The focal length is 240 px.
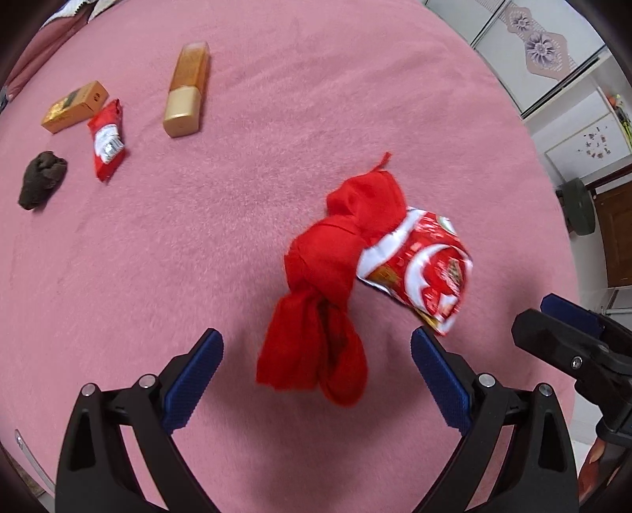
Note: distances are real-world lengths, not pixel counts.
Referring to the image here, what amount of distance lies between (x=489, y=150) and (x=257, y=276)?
0.267 metres

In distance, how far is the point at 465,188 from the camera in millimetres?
182

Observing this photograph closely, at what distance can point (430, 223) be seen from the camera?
13.9cm

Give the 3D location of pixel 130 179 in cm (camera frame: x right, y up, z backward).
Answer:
(-15.8, 7.2, -15.3)

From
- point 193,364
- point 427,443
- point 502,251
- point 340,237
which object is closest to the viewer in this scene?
point 193,364

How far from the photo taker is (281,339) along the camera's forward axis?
111mm

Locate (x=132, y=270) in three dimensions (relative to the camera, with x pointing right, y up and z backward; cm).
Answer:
(-13.9, -0.5, -14.5)

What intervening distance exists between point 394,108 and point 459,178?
8.9 centimetres

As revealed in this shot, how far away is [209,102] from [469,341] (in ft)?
1.002

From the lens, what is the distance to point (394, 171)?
0.175 meters

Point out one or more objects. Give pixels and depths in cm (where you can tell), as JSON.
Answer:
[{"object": "crumpled snack wrapper", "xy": [423, 268], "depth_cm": 13.7}, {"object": "pink bedspread", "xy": [237, 245], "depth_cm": 15.6}, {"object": "small red packet", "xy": [108, 140]}, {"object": "knotted red cloth", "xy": [324, 300], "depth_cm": 12.1}]

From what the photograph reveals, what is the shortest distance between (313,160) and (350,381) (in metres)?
0.149

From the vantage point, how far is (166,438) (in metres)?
0.042

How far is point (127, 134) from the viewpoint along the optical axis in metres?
0.156

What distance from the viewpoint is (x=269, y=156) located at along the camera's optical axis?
16.6 centimetres

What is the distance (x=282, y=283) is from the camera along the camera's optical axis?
6.14 inches

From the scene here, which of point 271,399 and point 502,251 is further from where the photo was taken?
point 502,251
